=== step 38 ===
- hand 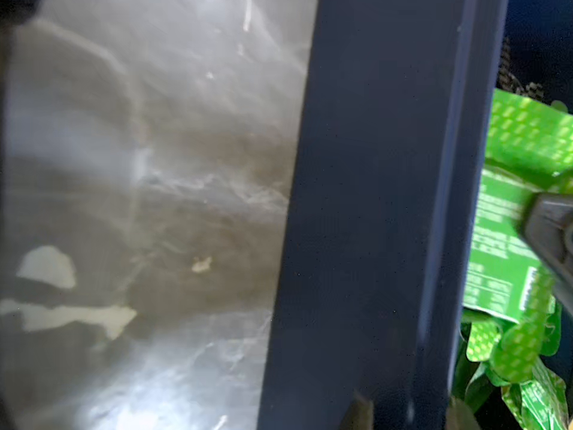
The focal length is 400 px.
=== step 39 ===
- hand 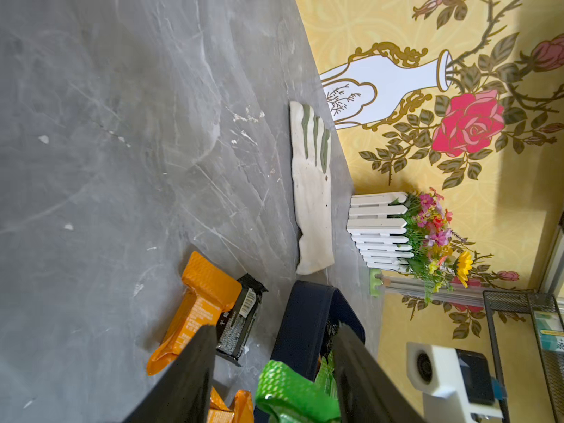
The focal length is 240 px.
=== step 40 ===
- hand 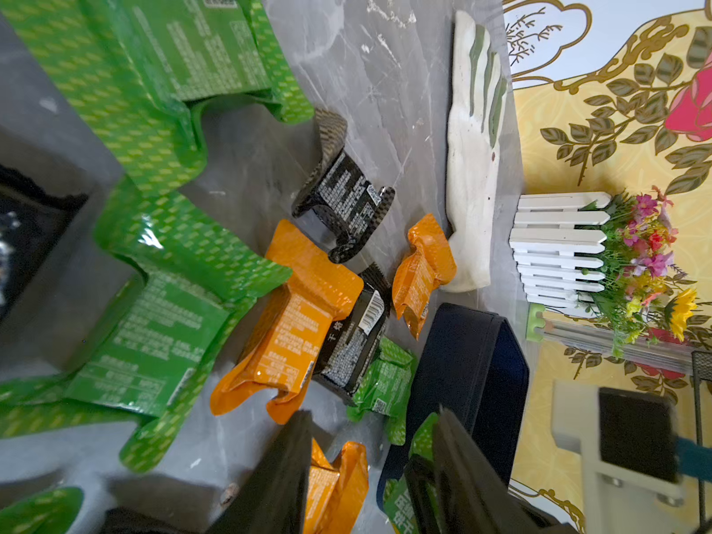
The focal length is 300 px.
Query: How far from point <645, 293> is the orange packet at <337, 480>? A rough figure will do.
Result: approximately 493 mm
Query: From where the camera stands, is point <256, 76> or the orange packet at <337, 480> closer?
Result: point <256, 76>
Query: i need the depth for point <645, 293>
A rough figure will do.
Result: approximately 414 mm
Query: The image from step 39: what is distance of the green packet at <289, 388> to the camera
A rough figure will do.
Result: approximately 159 mm
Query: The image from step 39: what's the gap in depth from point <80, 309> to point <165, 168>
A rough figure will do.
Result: approximately 49 mm
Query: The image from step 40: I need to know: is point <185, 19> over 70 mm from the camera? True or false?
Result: true
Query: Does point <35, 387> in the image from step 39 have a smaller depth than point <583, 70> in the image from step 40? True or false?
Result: true
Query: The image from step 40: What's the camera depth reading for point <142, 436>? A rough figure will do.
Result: approximately 112 mm
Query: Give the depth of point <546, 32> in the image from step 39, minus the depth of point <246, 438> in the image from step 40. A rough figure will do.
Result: 189 mm
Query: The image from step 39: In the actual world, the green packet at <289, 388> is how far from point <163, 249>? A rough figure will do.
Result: approximately 134 mm
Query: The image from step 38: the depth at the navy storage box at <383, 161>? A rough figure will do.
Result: approximately 98 mm
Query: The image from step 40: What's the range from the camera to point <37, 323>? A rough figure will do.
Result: approximately 100 mm
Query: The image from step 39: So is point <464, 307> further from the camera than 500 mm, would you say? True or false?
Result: true
